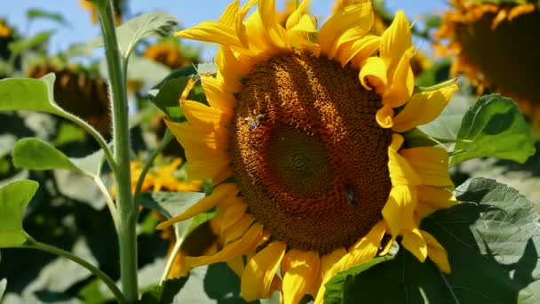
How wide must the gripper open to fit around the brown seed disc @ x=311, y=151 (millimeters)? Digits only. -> 143
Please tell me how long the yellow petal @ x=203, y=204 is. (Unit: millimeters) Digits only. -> 67
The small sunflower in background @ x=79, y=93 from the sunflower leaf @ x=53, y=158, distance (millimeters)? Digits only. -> 843
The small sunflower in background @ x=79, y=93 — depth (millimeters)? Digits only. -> 1840
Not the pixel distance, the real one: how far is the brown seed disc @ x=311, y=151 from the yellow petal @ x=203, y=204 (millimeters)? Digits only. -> 98
